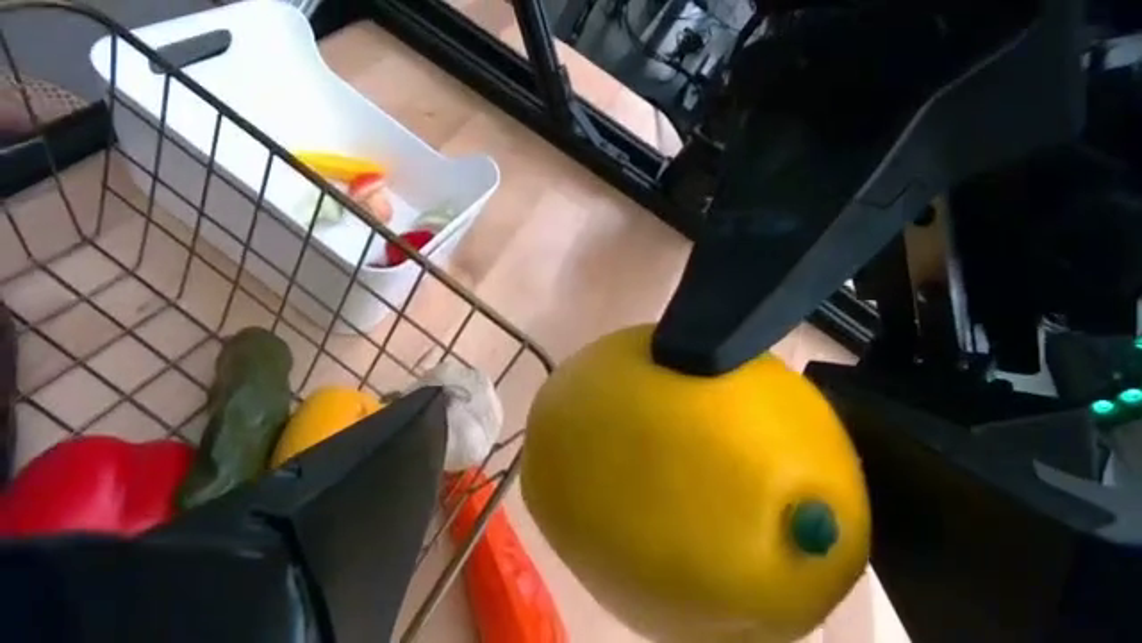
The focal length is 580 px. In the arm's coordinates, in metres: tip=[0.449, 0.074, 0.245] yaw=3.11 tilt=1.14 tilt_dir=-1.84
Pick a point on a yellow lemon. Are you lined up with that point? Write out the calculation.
Yellow lemon: pixel (695, 474)
Where the gripper would land if it went straight down: (625, 420)
Error right in the image ≈ -0.003 m
Error up in the image ≈ -0.021 m
Image right, in the arm's axes = (cos(yaw), sin(yaw)) = (cos(3.11), sin(3.11)) = (-1.000, 0.032)
Image up, in the arm's axes = (-sin(yaw), cos(yaw)) = (-0.032, -1.000)
Move = error right × image right + error up × image up = -0.003 × (-1.000, 0.032) + (-0.021) × (-0.032, -1.000) = (0.004, 0.021) m
New position = tip + move = (0.449, 0.074) + (0.004, 0.021) = (0.453, 0.095) m
Length of the move = √(0.004² + 0.021²) = 0.021 m
Lined up (within 0.02 m)? 0.021 ≥ 0.02, so no
